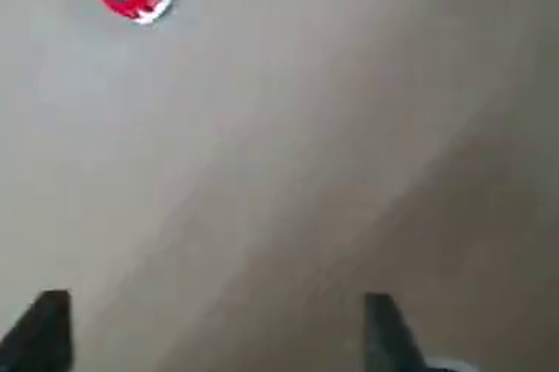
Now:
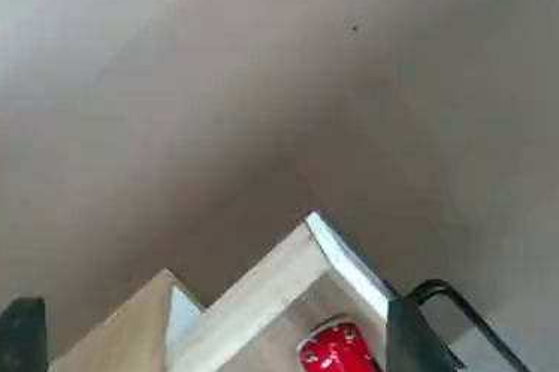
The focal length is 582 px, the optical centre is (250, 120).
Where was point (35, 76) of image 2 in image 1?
[301, 250]
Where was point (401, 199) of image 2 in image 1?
out of view
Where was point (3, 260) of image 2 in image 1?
out of view
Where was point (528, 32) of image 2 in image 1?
out of view
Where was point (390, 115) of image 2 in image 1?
out of view
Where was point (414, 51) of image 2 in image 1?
out of view
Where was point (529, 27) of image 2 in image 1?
out of view
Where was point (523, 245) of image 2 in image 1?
out of view
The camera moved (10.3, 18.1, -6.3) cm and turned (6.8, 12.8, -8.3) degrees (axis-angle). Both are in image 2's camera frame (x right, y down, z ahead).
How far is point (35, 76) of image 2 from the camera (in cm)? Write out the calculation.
Match in image 1: (301, 250)
Lens distortion: small
Corrected for the turn = (301, 250) rotated by (-6.8, -12.8, 8.3) degrees = (145, 323)
Disparity in y = 323 − 76 = 247 px
Pixels from centre = 323 − 120 = 203 px
Depth = (focal length × move down − pixels from centre × move ahead) / disparity = (582 × 18.1 − 203 × (-6.3)) / 247 = (10534.2 − (-1278.9)) / 247 = 11813.1 / 247 = 47.8 cm
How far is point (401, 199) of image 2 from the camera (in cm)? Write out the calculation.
Match in image 1: out of view, so can't triangulate
Depth by eye ≈ 51.7 cm
